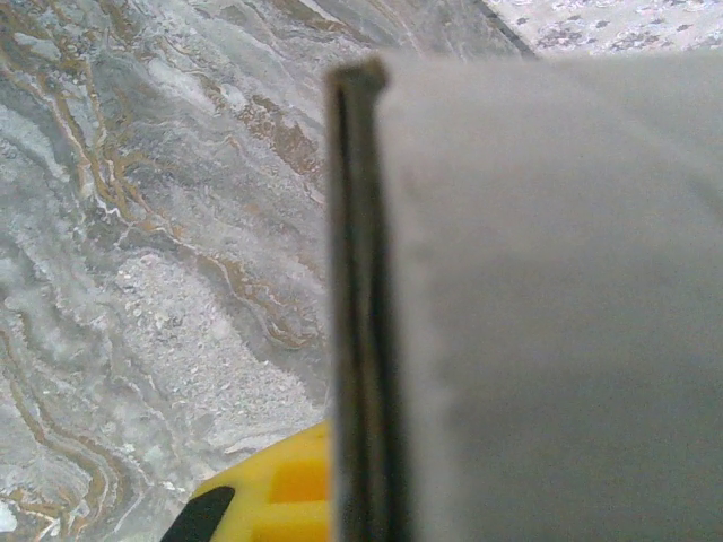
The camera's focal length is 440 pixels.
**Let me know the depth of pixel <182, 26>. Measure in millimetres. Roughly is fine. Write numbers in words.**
two hundred thirty-seven millimetres

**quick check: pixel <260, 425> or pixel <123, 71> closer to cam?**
pixel <123, 71>

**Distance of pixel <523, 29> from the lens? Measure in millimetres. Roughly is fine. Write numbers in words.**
four hundred ninety-eight millimetres

